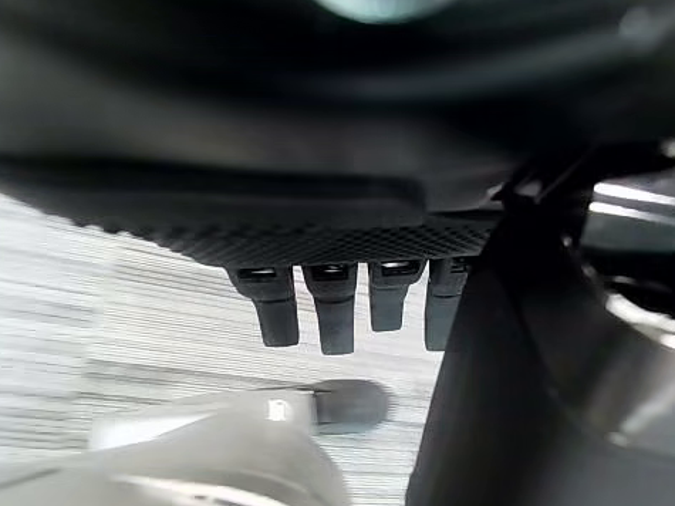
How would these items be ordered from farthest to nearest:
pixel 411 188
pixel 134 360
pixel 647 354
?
pixel 134 360 > pixel 411 188 > pixel 647 354

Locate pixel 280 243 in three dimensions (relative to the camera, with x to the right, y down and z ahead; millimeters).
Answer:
(-11, -2, 88)

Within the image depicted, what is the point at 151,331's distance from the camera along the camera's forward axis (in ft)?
1.792

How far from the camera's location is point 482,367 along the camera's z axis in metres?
0.057

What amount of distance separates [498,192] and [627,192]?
0.057 ft

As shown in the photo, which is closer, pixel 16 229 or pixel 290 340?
pixel 290 340

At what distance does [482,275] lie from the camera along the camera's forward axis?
0.062m

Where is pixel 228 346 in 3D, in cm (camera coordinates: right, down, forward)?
(-13.9, 12.0, 55.4)

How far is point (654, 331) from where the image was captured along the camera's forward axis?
4.1 centimetres

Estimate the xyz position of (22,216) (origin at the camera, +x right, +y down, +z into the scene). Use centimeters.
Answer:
(-37.1, -3.9, 55.5)

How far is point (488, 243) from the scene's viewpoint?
0.213ft

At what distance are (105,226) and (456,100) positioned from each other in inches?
2.30

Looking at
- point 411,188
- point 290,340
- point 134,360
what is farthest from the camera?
point 134,360

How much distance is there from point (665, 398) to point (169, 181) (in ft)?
0.211

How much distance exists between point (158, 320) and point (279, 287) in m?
0.461

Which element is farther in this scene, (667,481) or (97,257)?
(97,257)

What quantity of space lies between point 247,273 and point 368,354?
0.473 meters

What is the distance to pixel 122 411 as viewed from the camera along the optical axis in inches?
20.61

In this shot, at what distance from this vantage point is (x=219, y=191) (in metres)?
0.063

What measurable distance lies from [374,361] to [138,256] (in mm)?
327

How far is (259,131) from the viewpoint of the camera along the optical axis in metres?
0.054

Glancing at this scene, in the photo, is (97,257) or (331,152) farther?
(97,257)

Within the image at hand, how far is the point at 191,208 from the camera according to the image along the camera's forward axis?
2.65 inches
